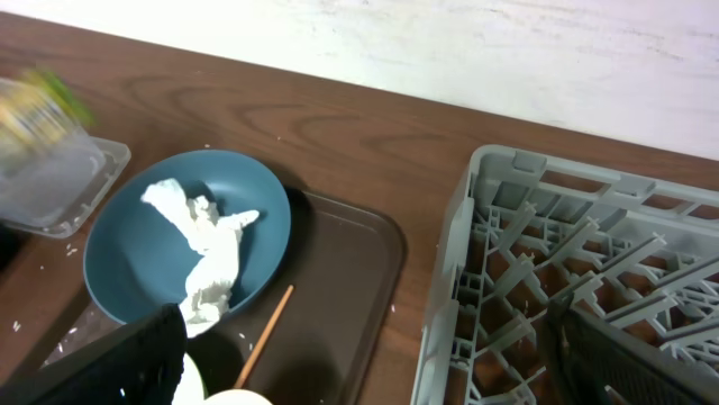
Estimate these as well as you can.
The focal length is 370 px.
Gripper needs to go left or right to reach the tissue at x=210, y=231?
left
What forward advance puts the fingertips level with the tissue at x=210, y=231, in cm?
approximately 25.9 centimetres
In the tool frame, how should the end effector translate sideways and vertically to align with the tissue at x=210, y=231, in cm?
left by 15.3 centimetres / down by 11.5 centimetres
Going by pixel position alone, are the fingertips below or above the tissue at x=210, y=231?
below
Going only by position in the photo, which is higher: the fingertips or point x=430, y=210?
point x=430, y=210
